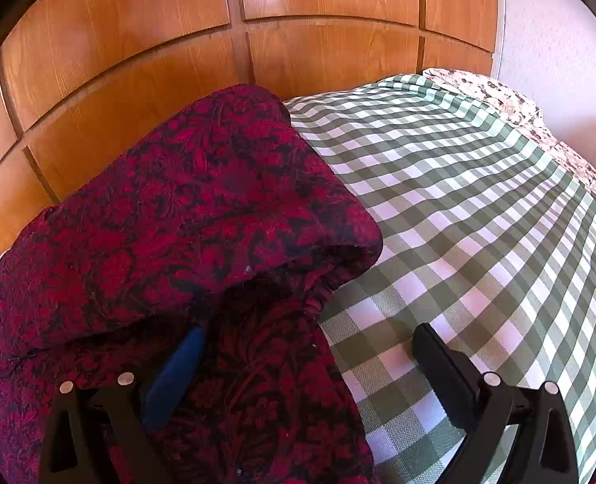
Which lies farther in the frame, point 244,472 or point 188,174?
point 188,174

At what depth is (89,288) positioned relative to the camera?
3.61 inches

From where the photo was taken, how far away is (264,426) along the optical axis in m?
0.07

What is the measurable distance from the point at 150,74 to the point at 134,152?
0.25 meters

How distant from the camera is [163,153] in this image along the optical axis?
0.438 ft

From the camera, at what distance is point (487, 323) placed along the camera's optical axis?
10.2cm

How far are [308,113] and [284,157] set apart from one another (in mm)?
199

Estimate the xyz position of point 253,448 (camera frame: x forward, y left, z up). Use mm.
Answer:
(64, 16, -70)

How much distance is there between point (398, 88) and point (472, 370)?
0.45 metres

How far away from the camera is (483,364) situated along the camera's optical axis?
0.289 feet

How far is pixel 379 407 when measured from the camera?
0.09 metres

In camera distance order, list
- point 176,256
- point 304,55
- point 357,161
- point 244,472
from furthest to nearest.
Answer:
point 304,55 → point 357,161 → point 176,256 → point 244,472

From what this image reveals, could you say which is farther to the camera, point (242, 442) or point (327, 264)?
point (327, 264)

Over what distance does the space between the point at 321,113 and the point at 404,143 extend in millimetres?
112

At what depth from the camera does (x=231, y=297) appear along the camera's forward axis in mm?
114

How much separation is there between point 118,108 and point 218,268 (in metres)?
0.36

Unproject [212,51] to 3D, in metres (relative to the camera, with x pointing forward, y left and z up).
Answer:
(0.282, 0.128, 0.286)

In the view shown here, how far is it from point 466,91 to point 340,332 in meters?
0.56

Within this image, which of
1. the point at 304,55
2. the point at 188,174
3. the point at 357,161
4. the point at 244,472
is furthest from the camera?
the point at 304,55

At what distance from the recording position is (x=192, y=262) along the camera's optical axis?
94 mm

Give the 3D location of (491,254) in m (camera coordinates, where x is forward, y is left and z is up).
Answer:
(0.132, -0.129, -0.006)

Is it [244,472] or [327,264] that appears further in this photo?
[327,264]

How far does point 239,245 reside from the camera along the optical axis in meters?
0.10
